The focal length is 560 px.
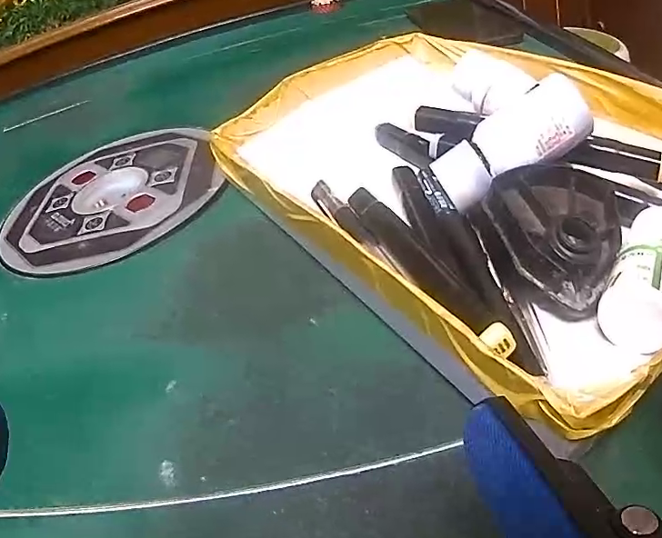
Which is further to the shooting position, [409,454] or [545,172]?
[545,172]

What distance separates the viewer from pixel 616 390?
14.7 centimetres

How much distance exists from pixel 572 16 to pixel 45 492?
154.0 centimetres

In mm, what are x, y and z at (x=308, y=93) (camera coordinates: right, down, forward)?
(-13, -120, 369)

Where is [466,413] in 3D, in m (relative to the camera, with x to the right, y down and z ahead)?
(0.051, 0.052, 0.196)

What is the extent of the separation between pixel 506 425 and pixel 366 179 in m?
0.233

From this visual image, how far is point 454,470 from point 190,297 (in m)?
0.158

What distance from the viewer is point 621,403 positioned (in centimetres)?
15.4

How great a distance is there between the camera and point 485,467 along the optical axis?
10.6 centimetres

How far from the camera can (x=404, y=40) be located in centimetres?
39.1

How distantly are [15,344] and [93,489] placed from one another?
0.386ft

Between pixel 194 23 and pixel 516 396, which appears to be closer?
pixel 516 396

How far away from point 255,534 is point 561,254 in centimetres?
14.9

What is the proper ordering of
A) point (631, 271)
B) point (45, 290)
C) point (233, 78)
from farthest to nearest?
point (233, 78), point (45, 290), point (631, 271)

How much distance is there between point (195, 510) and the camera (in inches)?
7.09

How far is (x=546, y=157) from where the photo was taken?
232 mm

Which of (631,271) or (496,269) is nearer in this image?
(631,271)

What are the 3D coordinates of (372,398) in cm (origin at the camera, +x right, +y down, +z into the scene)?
(1.7, 4.9, 20.9)

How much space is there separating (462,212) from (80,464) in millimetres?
194

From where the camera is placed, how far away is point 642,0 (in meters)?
1.251

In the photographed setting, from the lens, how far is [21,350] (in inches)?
10.24

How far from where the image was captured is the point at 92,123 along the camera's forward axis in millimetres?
516

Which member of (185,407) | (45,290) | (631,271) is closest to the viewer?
(631,271)
